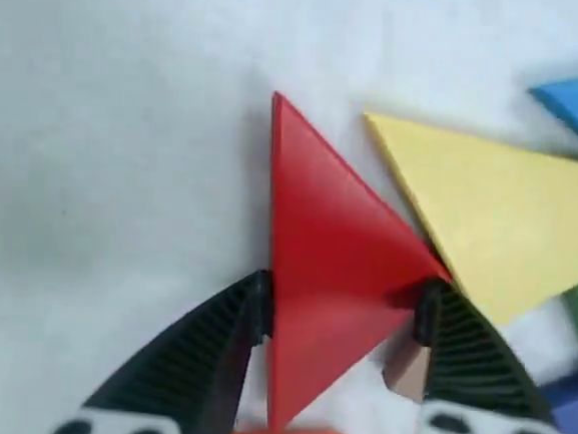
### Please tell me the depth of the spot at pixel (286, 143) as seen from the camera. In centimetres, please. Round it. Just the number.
10

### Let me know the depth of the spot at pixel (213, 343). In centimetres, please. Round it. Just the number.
10

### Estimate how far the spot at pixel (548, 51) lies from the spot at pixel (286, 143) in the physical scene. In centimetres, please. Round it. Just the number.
6

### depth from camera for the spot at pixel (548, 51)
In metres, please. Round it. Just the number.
0.10

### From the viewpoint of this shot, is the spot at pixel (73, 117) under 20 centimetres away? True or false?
True.

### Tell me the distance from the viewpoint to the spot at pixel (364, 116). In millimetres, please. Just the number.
103

